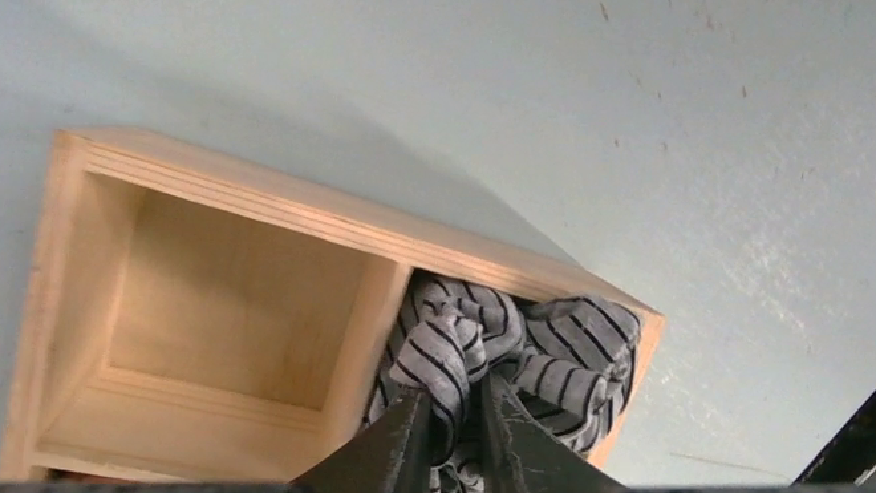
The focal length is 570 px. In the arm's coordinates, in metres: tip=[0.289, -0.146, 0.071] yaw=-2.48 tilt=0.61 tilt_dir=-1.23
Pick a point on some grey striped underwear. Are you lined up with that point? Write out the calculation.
Grey striped underwear: at (556, 346)
Going straight down, the gripper lands at: (423, 317)
Error right in the picture ≈ 0.024 m
Error up in the picture ≈ 0.012 m (measured parallel to the ground, though from here the point appears below the landing spot)
Picture right, in the arm's axes = (cos(yaw), sin(yaw)) = (cos(-2.48), sin(-2.48)) = (-0.789, -0.614)
Picture up, in the arm's axes = (-sin(yaw), cos(yaw)) = (0.614, -0.789)
Move = error right * picture right + error up * picture up = 0.024 * (-0.789, -0.614) + 0.012 * (0.614, -0.789) = (-0.012, -0.024) m
Goal = tip + move = (0.289, -0.146) + (-0.012, -0.024) = (0.277, -0.170) m
Distance to move = sqrt((-0.012)^2 + (-0.024)^2) = 0.027 m
Lined up (within 0.02 m)? 0.027 >= 0.02, so no
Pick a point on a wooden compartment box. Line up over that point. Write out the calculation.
Wooden compartment box: at (219, 273)
Going straight down, the gripper lands at: (423, 317)
Error right in the picture ≈ -0.067 m
Error up in the picture ≈ 0.020 m
Picture right, in the arm's axes = (cos(yaw), sin(yaw)) = (cos(-2.48), sin(-2.48)) = (-0.789, -0.614)
Picture up, in the arm's axes = (-sin(yaw), cos(yaw)) = (0.614, -0.789)
Move = error right * picture right + error up * picture up = -0.067 * (-0.789, -0.614) + 0.020 * (0.614, -0.789) = (0.065, 0.025) m
Goal = tip + move = (0.289, -0.146) + (0.065, 0.025) = (0.354, -0.121) m
Distance to move = sqrt(0.065^2 + 0.025^2) = 0.070 m
Lined up before the move (within 0.02 m)? 0.070 >= 0.02, so no
